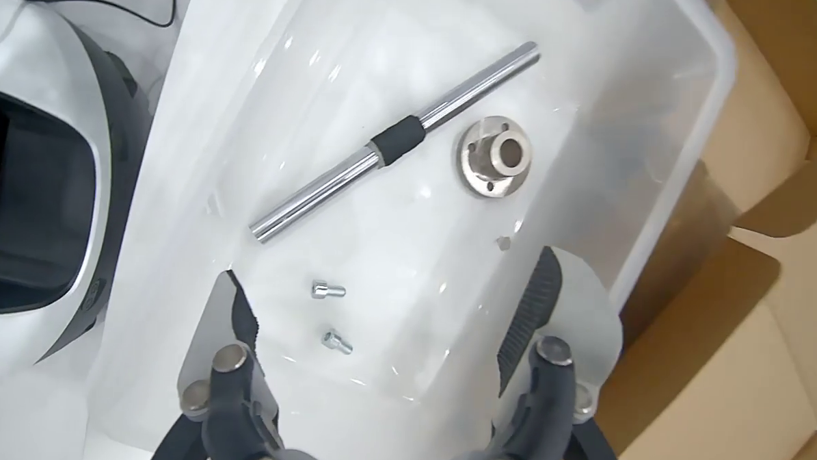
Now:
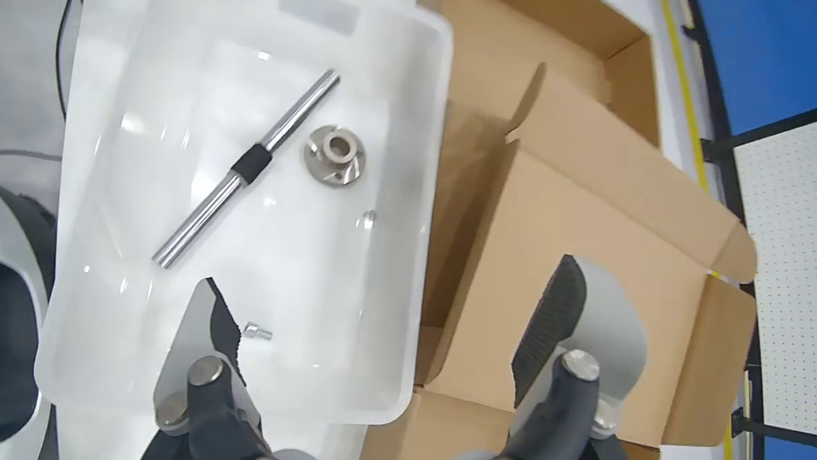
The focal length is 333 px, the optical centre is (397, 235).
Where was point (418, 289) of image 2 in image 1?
hidden
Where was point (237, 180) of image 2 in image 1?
[375, 158]
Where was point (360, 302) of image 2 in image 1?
[458, 341]
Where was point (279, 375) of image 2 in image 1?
[348, 392]
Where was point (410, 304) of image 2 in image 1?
hidden
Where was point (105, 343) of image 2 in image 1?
[175, 308]
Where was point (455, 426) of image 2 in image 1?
out of view
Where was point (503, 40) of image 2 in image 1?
hidden
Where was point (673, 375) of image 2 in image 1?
out of view
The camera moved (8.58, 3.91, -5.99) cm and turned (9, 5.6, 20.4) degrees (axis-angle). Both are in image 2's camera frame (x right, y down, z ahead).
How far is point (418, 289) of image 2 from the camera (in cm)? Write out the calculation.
Same point in image 1: hidden, so can't triangulate
Depth ≈ 21.9 cm
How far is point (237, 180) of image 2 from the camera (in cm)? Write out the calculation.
Same point in image 1: (375, 158)
Lens distortion: small
Without the rotation = (375, 158) rotated by (-9, -5.6, -20.4) degrees = (327, 228)
Parallax in x = 327 - 237 = 90 px
Pixels from centre = 327 - 397 = -70 px
Depth = (focal length * move right - pixels from centre * move ahead) / parallax = (333 * 8.58 - (-70) * (-5.99)) / 90 = (2857.14 - 419.3) / 90 = 2437.84 / 90 = 27.1 cm
